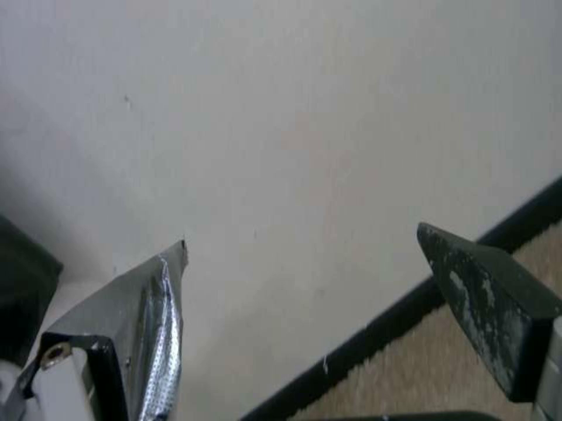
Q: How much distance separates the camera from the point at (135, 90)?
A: 280 millimetres
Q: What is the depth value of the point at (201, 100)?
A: 296 millimetres
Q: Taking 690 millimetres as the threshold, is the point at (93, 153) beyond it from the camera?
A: Nope
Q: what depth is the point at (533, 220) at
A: 448 millimetres
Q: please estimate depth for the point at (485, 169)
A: 405 millimetres
